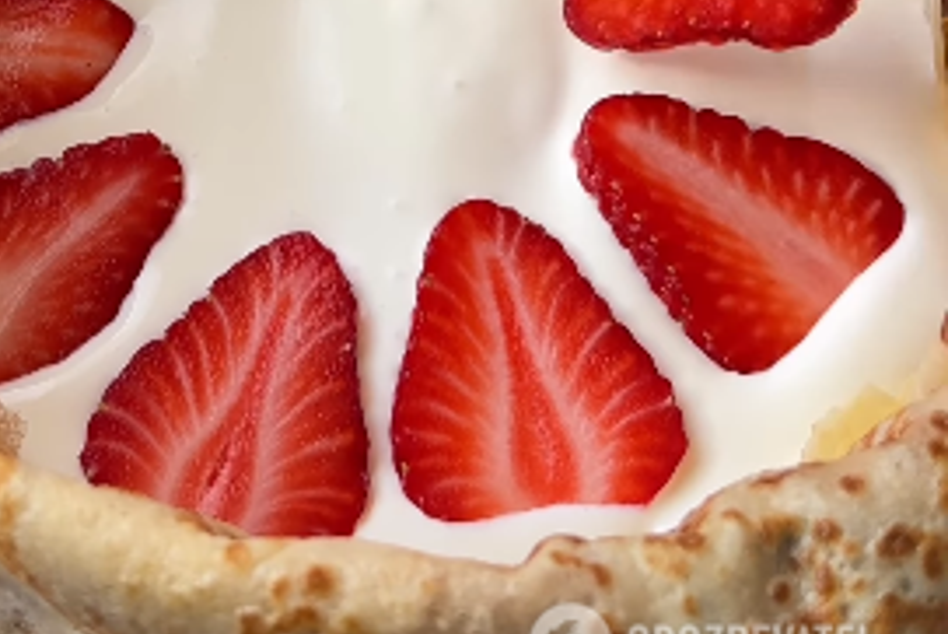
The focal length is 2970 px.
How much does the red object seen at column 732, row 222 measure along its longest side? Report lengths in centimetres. around 4.5 cm
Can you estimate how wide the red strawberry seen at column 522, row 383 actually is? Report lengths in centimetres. around 3.7 cm
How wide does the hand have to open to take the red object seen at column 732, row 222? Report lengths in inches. around 1.2 in
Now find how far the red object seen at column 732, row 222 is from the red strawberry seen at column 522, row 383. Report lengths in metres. around 0.041 m
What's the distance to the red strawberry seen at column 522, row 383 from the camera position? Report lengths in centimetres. around 41.4 cm
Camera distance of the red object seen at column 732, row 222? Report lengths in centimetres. around 43.1 cm
